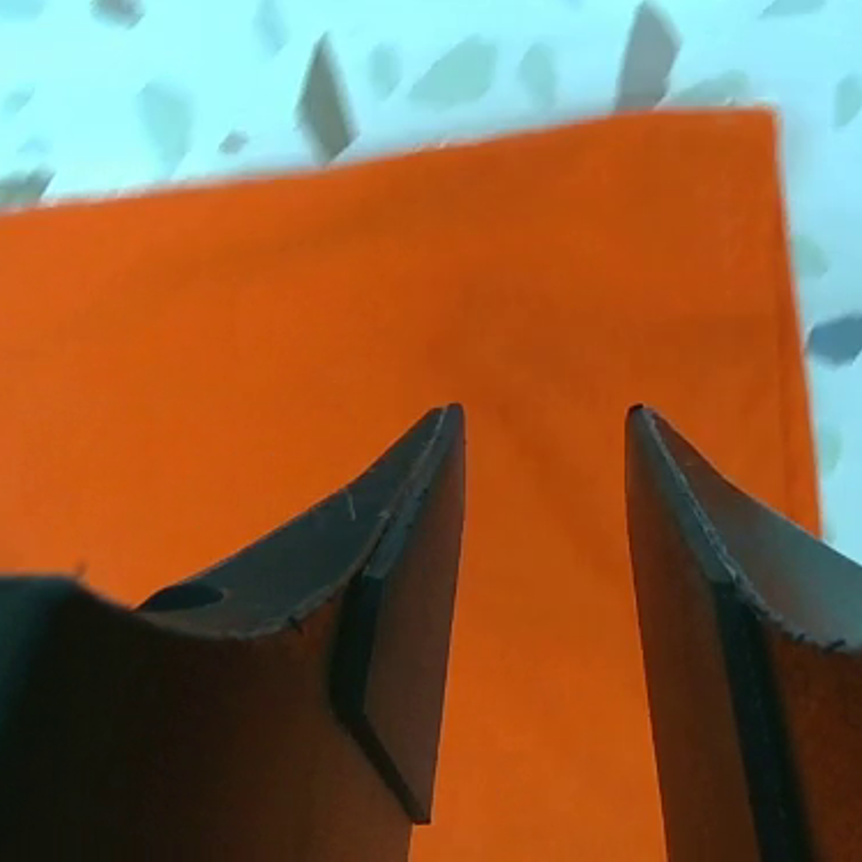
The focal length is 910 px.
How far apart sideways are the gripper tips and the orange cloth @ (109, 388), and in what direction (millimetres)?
106 left

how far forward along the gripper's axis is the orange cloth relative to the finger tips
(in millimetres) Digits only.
46

